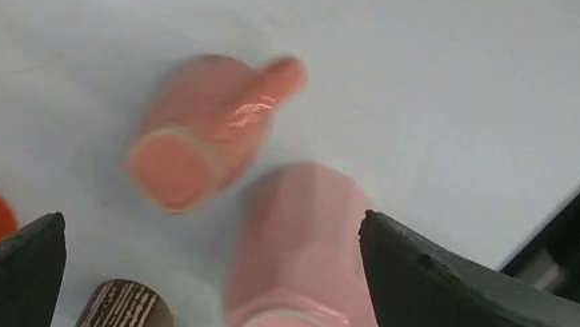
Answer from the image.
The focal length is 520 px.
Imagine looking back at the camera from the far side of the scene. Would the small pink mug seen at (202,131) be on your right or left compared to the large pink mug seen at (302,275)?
right

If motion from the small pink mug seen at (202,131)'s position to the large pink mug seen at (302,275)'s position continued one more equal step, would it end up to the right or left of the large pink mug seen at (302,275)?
right

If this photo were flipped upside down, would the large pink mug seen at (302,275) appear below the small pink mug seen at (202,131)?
no

